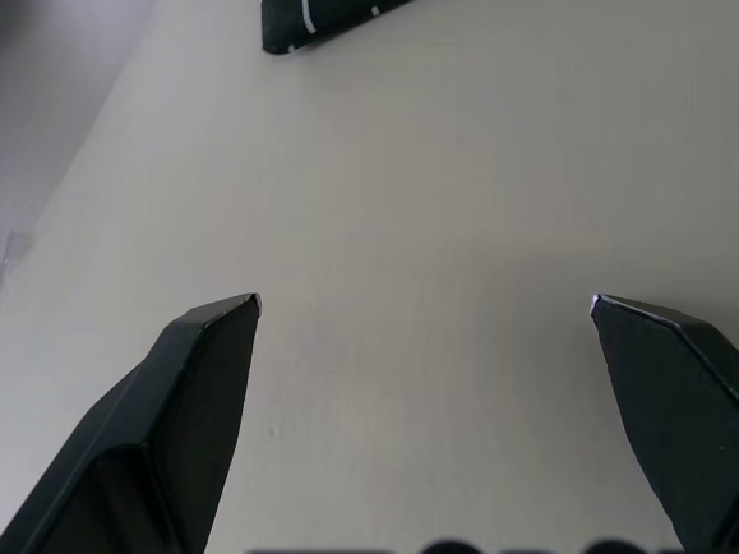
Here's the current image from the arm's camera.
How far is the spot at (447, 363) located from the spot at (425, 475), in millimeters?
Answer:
roughly 26 mm
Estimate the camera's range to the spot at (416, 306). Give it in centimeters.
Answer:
Maybe 12.7 cm.
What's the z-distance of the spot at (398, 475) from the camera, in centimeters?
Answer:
That's 11.3 cm.
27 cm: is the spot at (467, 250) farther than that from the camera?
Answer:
nope
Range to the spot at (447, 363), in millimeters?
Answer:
About 118 mm from the camera.
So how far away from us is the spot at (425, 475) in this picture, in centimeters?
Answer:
Depth: 11.1 cm.
